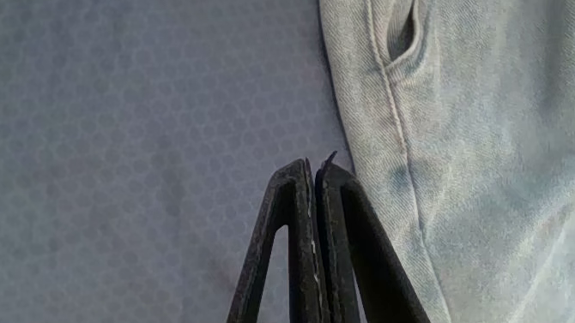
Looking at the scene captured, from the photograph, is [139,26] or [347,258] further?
[139,26]

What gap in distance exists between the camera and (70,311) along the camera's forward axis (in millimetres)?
250

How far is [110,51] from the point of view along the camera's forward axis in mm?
243

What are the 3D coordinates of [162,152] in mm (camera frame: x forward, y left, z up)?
(250, 56, 4)

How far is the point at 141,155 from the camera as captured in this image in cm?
24.7

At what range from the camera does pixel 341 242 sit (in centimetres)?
10.0

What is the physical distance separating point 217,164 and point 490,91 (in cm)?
15.9

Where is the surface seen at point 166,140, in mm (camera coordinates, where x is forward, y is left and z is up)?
(251, 54, 9)

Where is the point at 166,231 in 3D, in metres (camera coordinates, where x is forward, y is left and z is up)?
(0.254, 0.056, -0.032)

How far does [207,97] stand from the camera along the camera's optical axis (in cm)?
25.8

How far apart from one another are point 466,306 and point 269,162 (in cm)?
13.9

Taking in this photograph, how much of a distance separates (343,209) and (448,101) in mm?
207

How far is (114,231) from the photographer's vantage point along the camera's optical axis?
24.7 cm

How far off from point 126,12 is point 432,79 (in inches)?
6.11

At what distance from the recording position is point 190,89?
0.256 metres

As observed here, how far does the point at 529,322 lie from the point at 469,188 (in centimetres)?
9.0

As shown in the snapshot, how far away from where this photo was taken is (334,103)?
0.285m

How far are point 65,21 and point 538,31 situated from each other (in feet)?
0.815

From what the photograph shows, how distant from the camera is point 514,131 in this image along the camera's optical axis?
0.320 metres

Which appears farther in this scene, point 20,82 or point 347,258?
point 20,82
